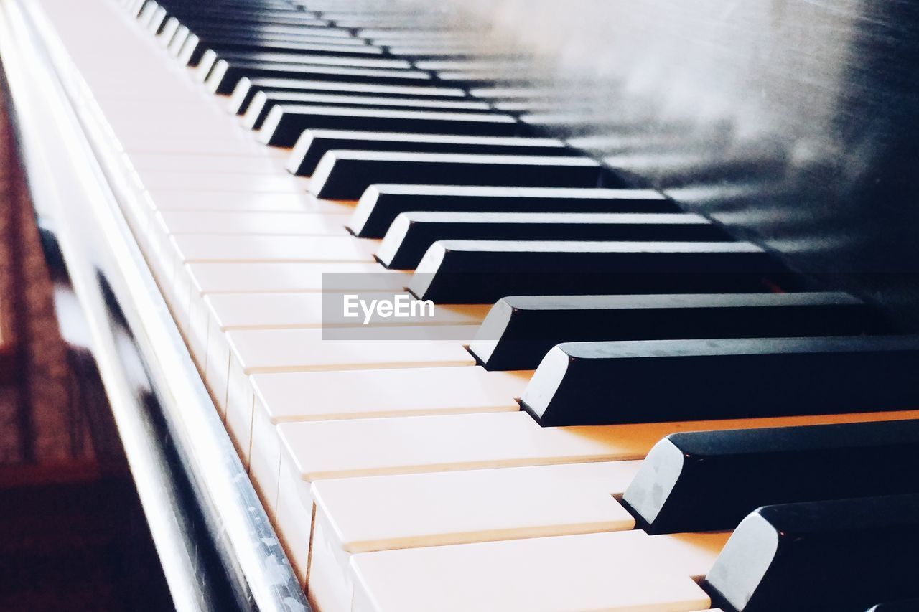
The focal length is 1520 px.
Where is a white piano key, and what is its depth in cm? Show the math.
Pixel: (456, 511)
Edge pixels: (282, 527), (630, 481)
Size in the image = sqrt((630 - 282)**2 + (527 - 481)**2) = 351 px
Actual size ~ 4.8 cm
Distance = focal length * actual size / size in the image = 1520 * 4.8 / 351 = 20.8 cm
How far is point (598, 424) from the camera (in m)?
0.234
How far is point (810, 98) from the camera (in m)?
0.273
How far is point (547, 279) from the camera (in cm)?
27.9
